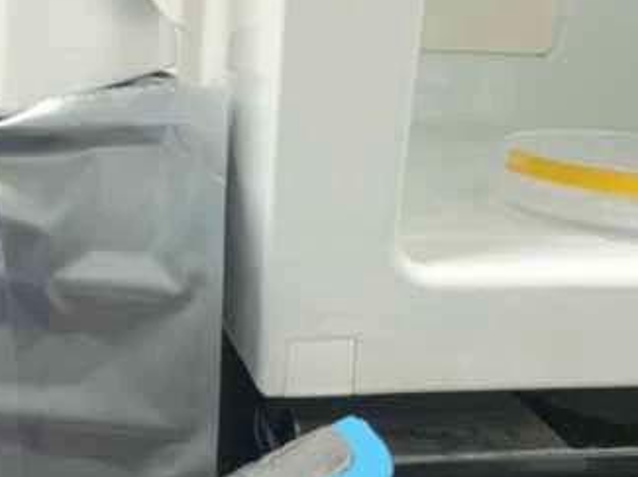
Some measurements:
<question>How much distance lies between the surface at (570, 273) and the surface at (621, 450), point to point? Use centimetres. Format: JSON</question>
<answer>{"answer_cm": 5.0}</answer>
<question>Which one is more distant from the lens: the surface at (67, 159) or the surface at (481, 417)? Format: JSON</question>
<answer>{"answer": "surface at (481, 417)"}</answer>
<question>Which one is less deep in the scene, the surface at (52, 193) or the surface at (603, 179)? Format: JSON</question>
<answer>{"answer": "surface at (52, 193)"}</answer>
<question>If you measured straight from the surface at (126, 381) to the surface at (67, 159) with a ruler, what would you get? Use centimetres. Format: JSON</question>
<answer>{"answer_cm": 5.6}</answer>
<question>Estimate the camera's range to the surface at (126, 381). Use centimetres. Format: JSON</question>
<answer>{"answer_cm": 21.4}</answer>
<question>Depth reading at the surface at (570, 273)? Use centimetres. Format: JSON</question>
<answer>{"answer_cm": 24.1}</answer>
